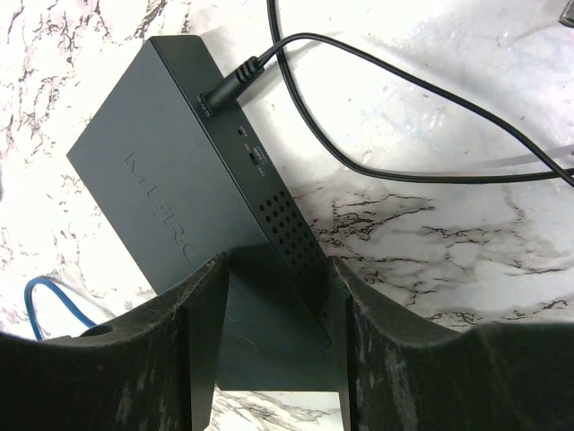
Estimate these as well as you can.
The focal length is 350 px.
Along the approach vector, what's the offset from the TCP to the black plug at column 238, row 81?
1.5 inches.
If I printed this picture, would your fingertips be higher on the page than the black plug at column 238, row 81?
No.
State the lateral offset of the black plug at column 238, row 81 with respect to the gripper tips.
Left by 0.5 inches.
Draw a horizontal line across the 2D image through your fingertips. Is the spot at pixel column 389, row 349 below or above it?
Below.
